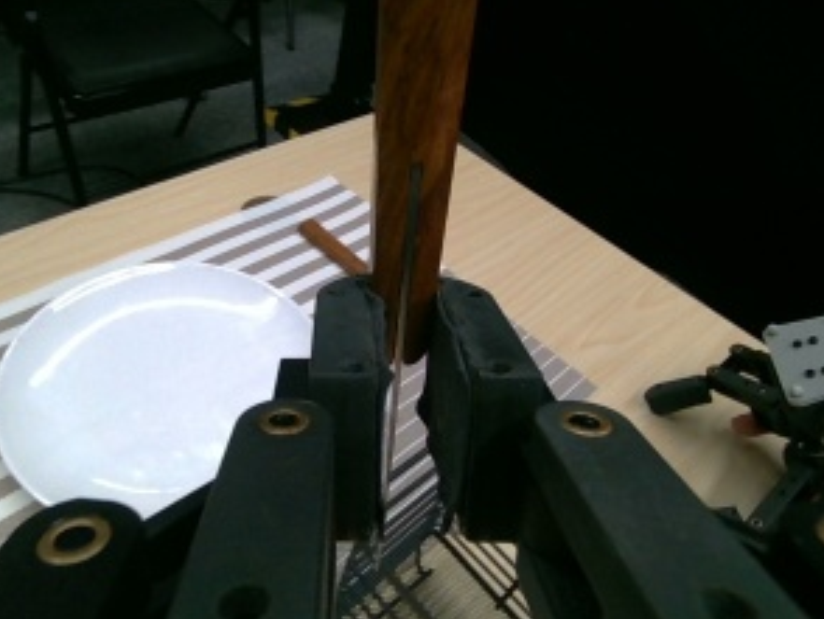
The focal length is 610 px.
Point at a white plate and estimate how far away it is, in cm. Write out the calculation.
Pixel: (141, 359)
Endpoints: (40, 501), (221, 269)
Size in the image = sqrt((221 - 40)^2 + (501 - 269)^2) = 294 px
Real size: about 19.0 cm
Distance = focal length * real size / size in the image = 610 * 19.0 / 294 = 39.4 cm
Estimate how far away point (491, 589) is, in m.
0.318
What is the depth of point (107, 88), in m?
1.051
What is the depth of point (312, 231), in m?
0.500
